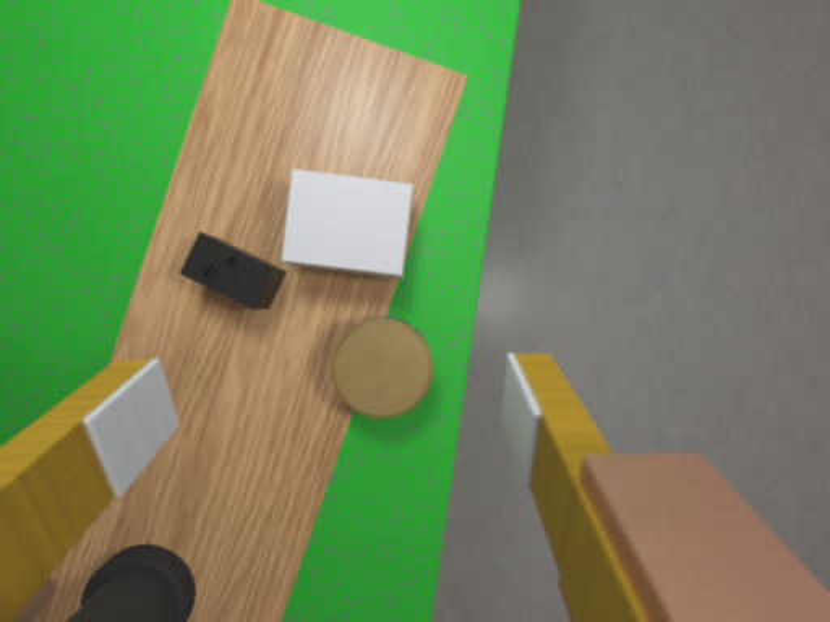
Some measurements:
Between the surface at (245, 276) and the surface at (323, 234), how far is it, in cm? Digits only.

7.2

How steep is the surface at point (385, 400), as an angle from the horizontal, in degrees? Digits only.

0

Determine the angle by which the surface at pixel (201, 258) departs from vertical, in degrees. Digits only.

89

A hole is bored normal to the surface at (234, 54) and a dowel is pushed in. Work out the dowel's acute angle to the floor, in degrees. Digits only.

90

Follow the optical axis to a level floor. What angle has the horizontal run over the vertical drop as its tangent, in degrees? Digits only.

1

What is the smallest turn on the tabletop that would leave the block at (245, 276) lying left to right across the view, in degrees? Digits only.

26

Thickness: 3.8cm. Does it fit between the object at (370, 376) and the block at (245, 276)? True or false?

True.

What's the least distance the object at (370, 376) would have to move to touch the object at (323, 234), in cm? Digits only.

3.5

